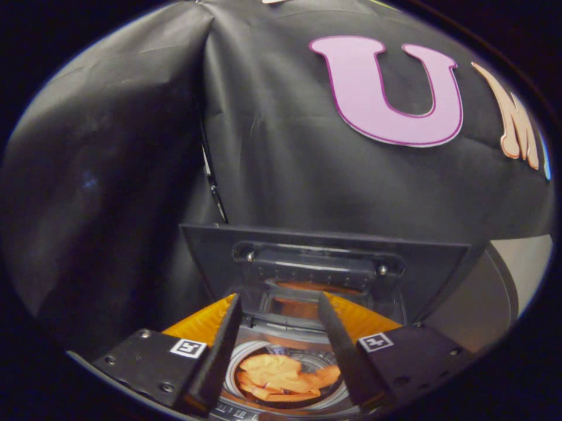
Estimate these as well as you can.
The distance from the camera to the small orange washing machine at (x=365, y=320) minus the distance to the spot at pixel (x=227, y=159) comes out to -0.277 metres.
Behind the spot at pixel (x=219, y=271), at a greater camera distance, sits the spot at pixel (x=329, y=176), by 0.142 metres.
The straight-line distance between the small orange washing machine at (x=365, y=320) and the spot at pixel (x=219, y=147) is 0.387 metres.
